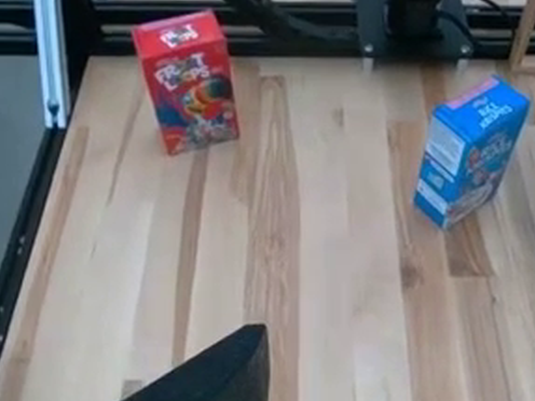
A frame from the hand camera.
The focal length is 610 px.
- Suppose the picture is rotated 270 degrees clockwise. Is the blue box at x=476, y=124 then in the top or bottom half?
- top
- Scanning this image right to left, as in Arabic, would you reach the blue box at x=476, y=124 before or after the centre?
- before
